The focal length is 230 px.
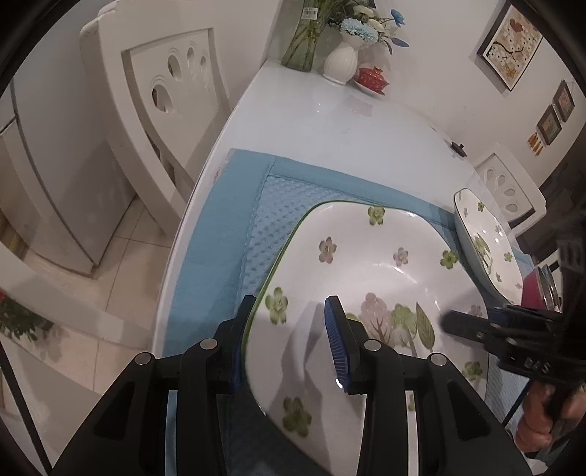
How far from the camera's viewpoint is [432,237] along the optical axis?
0.159m

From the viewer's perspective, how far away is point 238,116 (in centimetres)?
25.2

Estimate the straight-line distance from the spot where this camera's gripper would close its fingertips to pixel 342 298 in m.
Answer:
0.034

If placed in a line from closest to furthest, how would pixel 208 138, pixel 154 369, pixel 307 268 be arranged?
1. pixel 154 369
2. pixel 307 268
3. pixel 208 138

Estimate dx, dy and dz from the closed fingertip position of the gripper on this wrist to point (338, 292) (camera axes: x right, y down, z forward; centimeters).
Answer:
(3.0, -0.4, 0.9)

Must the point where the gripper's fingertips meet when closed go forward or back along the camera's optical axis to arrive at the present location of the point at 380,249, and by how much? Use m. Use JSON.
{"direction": "forward", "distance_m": 0.029}

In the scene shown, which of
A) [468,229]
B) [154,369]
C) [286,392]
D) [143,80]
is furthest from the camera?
[468,229]

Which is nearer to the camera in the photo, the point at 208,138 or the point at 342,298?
the point at 342,298

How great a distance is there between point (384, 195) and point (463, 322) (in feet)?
0.479

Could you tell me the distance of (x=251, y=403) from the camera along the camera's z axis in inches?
3.57

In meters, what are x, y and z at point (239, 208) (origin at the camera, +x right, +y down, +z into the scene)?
(-0.036, -0.025, 0.152)

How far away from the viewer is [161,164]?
201 mm

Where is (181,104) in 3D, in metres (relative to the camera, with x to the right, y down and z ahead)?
(-0.153, -0.196, 0.244)

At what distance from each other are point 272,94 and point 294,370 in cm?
39.7

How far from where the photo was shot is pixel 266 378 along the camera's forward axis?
0.081 meters

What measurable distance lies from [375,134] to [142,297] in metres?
0.955

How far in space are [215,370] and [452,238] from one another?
278mm

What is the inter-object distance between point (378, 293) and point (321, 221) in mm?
66

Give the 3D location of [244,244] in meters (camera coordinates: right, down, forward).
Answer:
(-0.029, 0.000, 0.139)

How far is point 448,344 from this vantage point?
13.6cm

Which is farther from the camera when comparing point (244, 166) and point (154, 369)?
point (244, 166)

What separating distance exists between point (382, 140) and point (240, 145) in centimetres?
26.0

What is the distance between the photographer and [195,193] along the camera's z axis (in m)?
0.164

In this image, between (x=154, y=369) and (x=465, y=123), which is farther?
(x=465, y=123)

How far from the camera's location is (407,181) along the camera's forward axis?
0.280 metres

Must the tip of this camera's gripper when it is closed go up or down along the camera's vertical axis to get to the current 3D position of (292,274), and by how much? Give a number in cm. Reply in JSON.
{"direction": "up", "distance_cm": 1.9}

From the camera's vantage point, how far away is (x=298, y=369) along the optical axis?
0.100m
